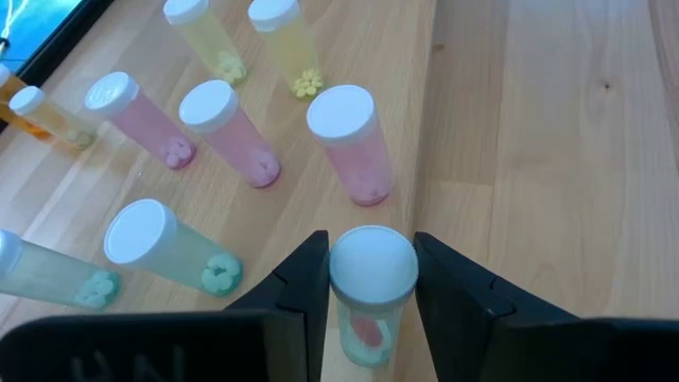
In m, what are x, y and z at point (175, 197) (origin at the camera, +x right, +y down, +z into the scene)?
(-0.106, 0.002, 0.217)

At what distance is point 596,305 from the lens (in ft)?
0.560

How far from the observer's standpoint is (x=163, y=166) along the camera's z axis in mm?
232

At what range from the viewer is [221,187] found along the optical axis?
0.211 metres

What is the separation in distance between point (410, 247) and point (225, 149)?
10.8 centimetres

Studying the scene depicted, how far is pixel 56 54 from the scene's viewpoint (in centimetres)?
43.3

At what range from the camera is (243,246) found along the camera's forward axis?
186 mm

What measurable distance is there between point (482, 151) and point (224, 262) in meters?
0.174

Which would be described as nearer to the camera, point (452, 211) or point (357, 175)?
point (357, 175)

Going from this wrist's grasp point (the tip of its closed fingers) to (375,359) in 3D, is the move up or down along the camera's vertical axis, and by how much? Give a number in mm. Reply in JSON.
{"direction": "down", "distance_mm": 47}

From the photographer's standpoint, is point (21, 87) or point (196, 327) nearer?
point (196, 327)

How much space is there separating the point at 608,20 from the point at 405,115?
0.191 metres

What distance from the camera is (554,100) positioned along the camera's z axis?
0.233m

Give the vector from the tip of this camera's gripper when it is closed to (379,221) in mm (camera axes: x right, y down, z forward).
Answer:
(8, -5, 64)

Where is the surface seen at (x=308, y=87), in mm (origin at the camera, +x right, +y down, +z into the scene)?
(-22, -69, 224)

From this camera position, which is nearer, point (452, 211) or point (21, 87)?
point (452, 211)

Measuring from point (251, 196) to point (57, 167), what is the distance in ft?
0.877

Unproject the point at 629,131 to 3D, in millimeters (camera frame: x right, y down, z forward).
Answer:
(178, -39, 210)

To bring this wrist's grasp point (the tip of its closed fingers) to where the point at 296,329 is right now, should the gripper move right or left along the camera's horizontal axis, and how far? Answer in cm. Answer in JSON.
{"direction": "left", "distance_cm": 1.8}

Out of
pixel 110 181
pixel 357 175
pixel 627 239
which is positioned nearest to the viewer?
pixel 357 175

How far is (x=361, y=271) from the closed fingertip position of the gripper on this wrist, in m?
0.011

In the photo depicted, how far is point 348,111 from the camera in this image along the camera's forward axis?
0.130m

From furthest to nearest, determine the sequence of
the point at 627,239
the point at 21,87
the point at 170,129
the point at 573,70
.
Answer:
the point at 21,87 > the point at 573,70 > the point at 170,129 > the point at 627,239

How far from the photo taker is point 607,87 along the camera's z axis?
0.229m

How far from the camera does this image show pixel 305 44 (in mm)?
201

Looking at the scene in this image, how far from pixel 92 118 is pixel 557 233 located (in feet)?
1.424

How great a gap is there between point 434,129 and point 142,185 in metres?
0.206
